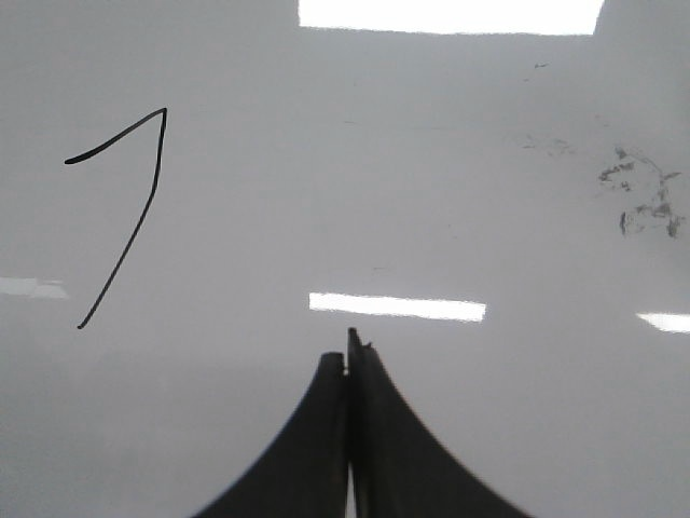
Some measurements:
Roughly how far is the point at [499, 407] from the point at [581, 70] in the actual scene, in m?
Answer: That's roughly 0.23 metres.
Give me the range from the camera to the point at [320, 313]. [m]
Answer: Estimated at 0.34 metres.
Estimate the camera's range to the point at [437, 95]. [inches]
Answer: Roughly 14 inches from the viewpoint.
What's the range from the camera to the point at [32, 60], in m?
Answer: Its depth is about 0.38 metres.
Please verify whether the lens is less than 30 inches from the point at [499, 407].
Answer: yes
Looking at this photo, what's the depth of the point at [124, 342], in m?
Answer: Approximately 0.34 metres.
